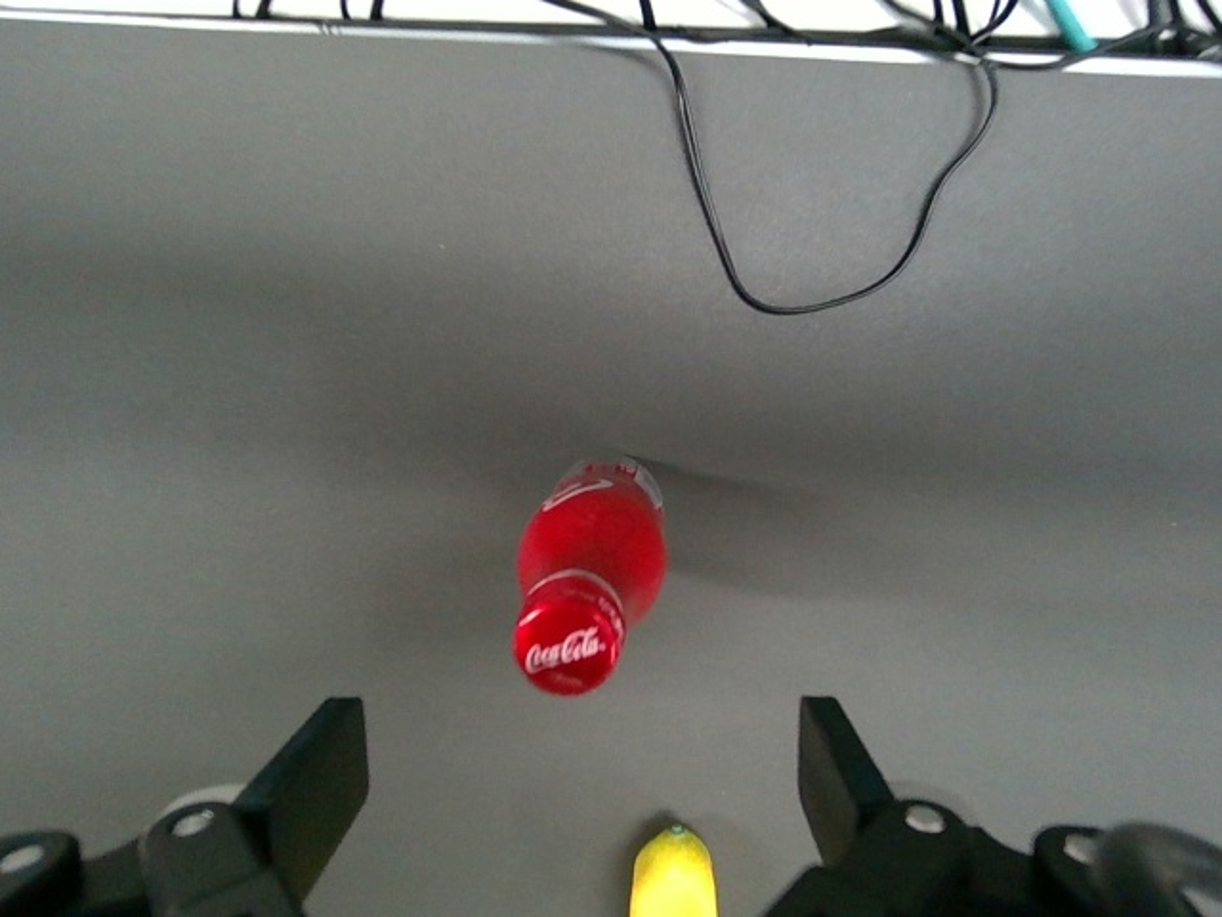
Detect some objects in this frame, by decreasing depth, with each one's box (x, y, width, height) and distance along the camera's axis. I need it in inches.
1. yellow banana: [630, 825, 88, 92], 13.4 in
2. red coca-cola bottle: [514, 458, 152, 237], 8.4 in

